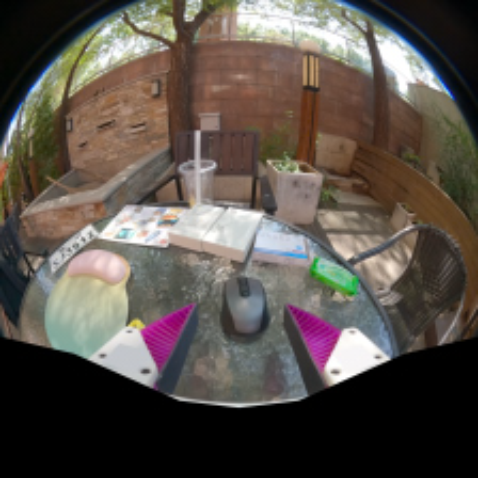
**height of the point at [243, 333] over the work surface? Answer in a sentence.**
Measured up from the work surface, the point at [243, 333] is at 1.6 centimeters.

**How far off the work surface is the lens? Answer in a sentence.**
The lens's height over the work surface is 23.3 centimeters.

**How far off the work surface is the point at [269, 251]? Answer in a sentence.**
Measured up from the work surface, the point at [269, 251] is at 1.6 centimeters.

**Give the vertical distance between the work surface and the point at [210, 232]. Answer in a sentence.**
The point at [210, 232] is 2.5 centimeters above the work surface.

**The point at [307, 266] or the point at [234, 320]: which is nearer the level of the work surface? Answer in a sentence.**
Of the point at [307, 266] and the point at [234, 320], the point at [307, 266] is lower.

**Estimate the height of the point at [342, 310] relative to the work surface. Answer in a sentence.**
Relative to the work surface, the height of the point at [342, 310] is 0.0 centimeters.

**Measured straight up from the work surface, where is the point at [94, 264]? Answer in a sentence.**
Measured up from the work surface, the point at [94, 264] is at 2.5 centimeters.

